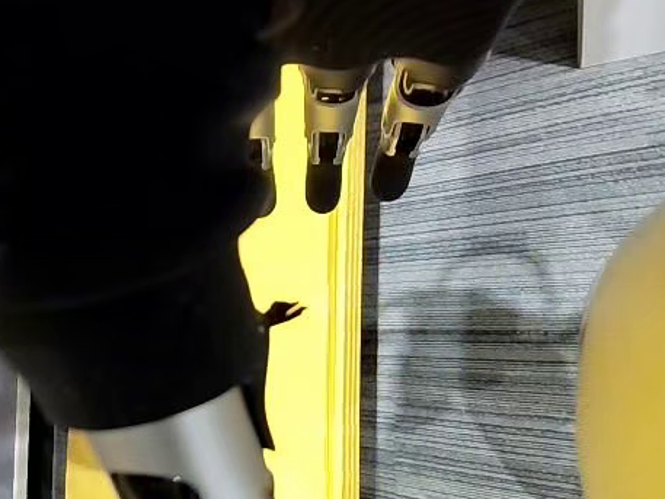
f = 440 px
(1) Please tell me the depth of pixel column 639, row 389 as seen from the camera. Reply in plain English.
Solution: The distance from the camera to pixel column 639, row 389 is 115mm.
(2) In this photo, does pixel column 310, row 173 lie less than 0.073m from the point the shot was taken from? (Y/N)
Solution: N
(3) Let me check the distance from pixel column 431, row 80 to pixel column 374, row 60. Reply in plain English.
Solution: The distance separating pixel column 431, row 80 and pixel column 374, row 60 is roughly 36mm.
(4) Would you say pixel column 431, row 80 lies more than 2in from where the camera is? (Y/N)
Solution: Y
